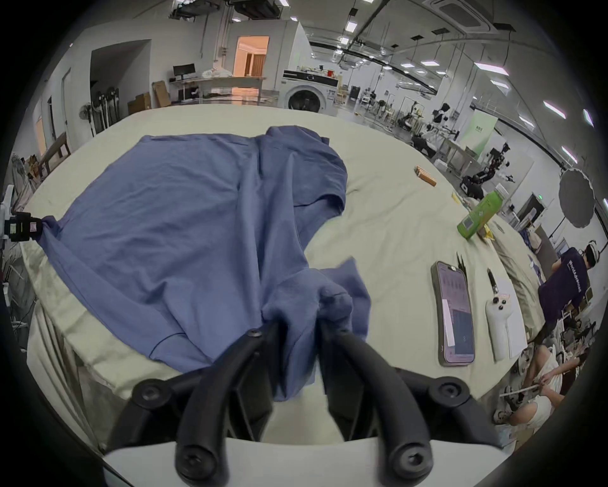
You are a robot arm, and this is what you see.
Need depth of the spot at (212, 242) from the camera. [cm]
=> The depth is 20.2cm.
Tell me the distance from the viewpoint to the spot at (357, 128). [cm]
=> It's roughly 74.9cm from the lens.
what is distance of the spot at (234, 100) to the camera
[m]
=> Approximately 3.837m.
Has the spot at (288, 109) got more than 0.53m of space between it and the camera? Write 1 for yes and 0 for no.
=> 1
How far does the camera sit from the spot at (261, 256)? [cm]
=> Maybe 19.8cm.
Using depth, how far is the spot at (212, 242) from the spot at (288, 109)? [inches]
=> About 35.6in.
